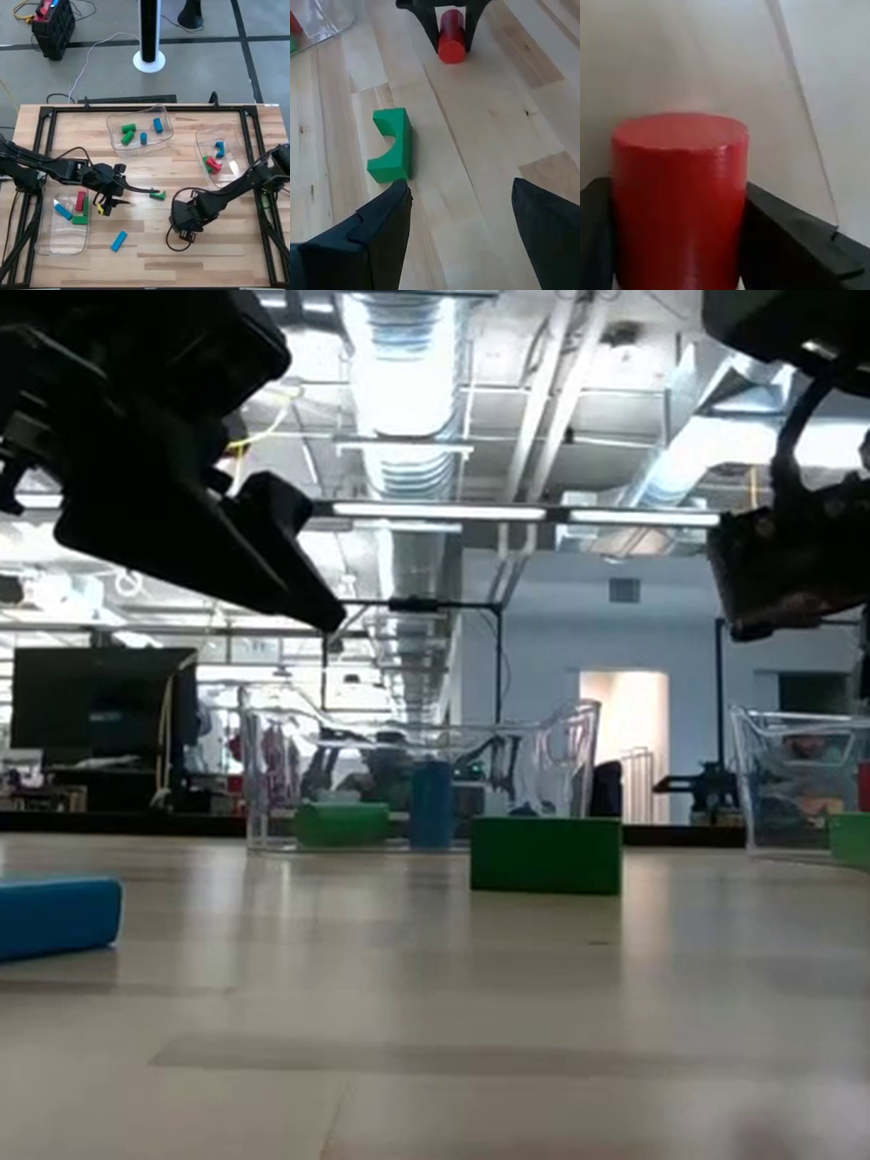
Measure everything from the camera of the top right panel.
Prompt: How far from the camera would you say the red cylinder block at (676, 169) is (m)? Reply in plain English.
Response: The red cylinder block at (676, 169) sits about 0.077 meters away.

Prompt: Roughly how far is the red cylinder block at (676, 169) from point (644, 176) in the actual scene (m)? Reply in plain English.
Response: roughly 0.007 meters

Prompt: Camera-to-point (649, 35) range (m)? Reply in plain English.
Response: About 0.099 meters.

